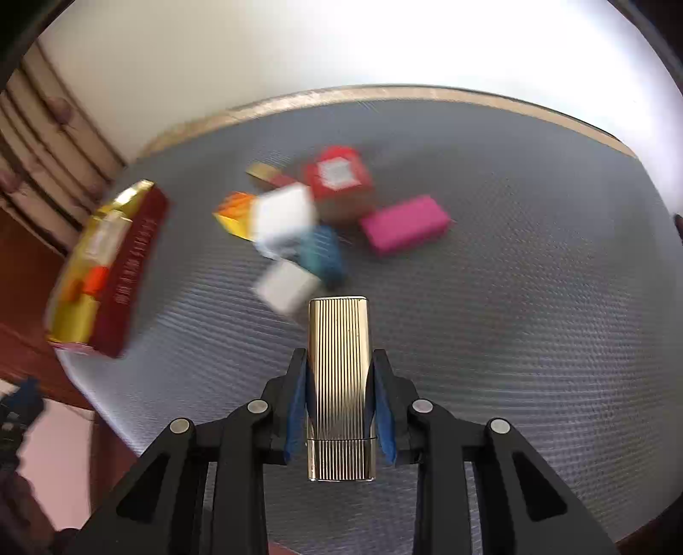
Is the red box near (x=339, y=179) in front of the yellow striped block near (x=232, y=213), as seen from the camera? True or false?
true
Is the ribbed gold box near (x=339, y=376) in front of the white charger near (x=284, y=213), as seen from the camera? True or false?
true
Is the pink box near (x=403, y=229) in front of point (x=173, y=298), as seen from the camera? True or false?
true
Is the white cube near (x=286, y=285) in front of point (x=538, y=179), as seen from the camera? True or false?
true
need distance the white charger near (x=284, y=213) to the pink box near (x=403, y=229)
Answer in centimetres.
8.2cm
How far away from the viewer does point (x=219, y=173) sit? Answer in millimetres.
283mm
